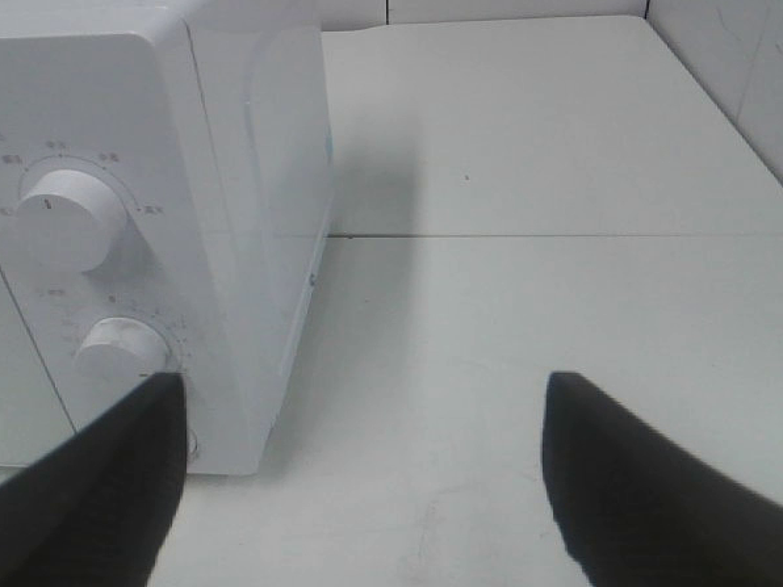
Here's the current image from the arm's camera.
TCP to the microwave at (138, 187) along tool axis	14.6cm
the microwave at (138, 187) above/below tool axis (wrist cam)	up by 0.3cm
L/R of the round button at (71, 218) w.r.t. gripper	left
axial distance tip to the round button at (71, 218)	13.3cm
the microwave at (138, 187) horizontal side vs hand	left
